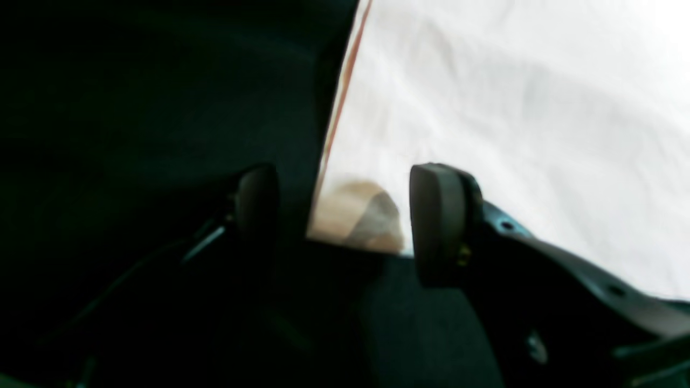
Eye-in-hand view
Query: I want to know how far the point at (x=116, y=125) is from the camera. I need it in centimetres.
Result: 11.2
Query: how far away is the point at (x=449, y=355) from the camera in this shot
I need it in centimetres.
Result: 11.1
Query: Tell me the distance from the camera to the point at (x=29, y=195). I need it in centimetres.
Result: 10.0
Query: What's the camera's distance to the point at (x=345, y=226)? I need it in centimetres.
Result: 11.8
Query: From this vantage point, how far off is the point at (x=432, y=179)? I need it in centimetres.
Result: 8.8
Query: What distance is the point at (x=556, y=166) from the camera at? I need it in centimetres.
Result: 14.8
Query: Find out if the point at (x=381, y=235) is farther than 20 cm from the camera
Result: No
